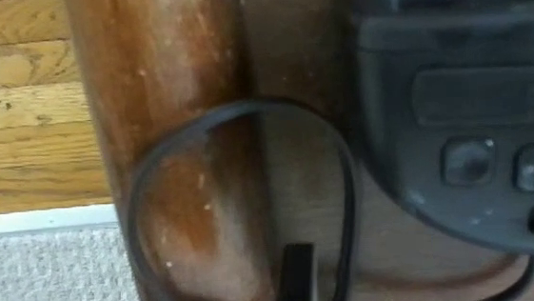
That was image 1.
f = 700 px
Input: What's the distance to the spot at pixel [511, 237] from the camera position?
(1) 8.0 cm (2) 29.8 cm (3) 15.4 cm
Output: 3
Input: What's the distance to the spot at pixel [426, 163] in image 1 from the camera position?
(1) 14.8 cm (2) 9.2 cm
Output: 1
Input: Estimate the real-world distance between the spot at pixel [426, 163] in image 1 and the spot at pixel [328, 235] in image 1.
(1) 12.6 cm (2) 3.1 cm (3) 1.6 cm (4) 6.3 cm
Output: 4
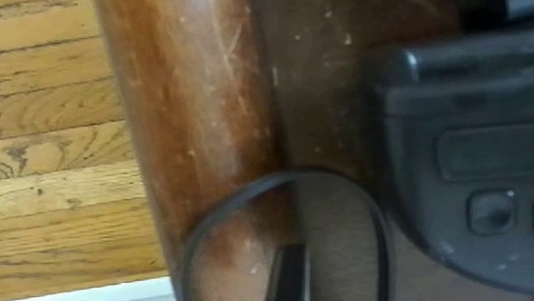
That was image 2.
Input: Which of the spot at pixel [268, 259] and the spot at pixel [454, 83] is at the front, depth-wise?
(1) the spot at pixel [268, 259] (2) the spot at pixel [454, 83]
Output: 2
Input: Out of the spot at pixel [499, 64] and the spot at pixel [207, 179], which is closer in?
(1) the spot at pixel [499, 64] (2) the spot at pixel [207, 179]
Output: 1
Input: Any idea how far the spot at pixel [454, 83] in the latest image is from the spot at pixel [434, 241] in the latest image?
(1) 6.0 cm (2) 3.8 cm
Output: 2
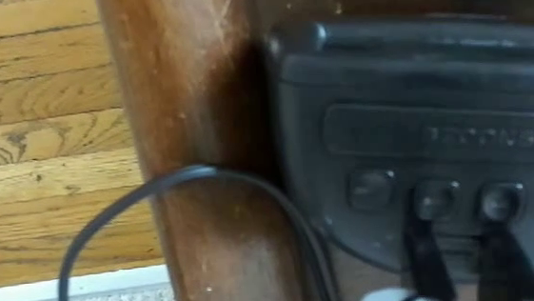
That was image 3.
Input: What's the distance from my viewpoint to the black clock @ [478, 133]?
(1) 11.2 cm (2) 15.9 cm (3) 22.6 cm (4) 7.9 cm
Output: 2
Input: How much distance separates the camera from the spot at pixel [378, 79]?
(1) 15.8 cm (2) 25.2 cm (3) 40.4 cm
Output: 1
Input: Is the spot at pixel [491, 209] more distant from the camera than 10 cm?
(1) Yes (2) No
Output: 1
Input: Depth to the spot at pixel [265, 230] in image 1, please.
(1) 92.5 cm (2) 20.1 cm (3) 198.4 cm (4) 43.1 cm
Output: 2
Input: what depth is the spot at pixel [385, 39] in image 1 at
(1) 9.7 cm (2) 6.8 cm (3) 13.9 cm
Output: 3
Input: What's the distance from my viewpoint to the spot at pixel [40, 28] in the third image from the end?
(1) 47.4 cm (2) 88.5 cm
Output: 2
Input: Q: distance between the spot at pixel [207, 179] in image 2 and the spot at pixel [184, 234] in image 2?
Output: 1.6 cm
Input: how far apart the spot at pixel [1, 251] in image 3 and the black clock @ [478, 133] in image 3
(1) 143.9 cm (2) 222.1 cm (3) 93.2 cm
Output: 3
